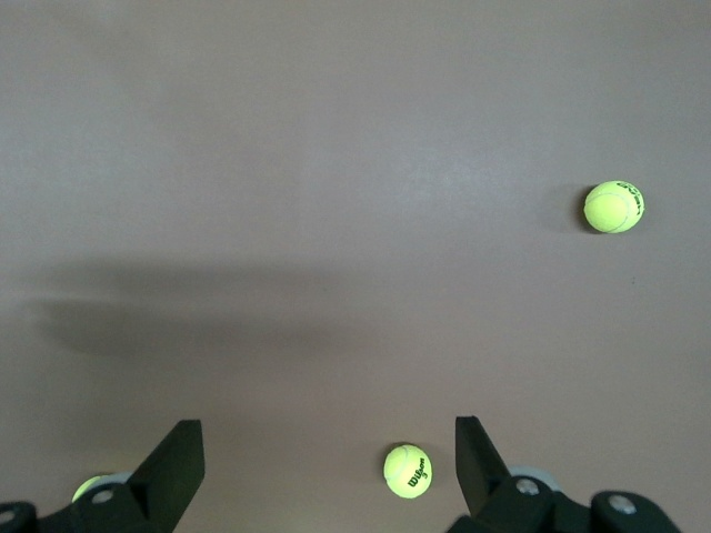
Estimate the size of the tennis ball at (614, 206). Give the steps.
True size ≈ 6.4 cm
Edge pixels: (614, 181), (614, 232)
Apparent size = 232 - 181 = 51 px
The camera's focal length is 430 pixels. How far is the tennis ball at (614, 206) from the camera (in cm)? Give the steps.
Distance = focal length × true size / apparent size = 430 × 6.4 / 51 = 54.0 cm
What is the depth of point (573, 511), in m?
0.102
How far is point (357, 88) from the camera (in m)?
0.578
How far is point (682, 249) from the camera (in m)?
0.587
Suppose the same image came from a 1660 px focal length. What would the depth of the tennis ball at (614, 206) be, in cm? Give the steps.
Distance = focal length × true size / apparent size = 1660 × 6.4 / 51 = 208.3 cm
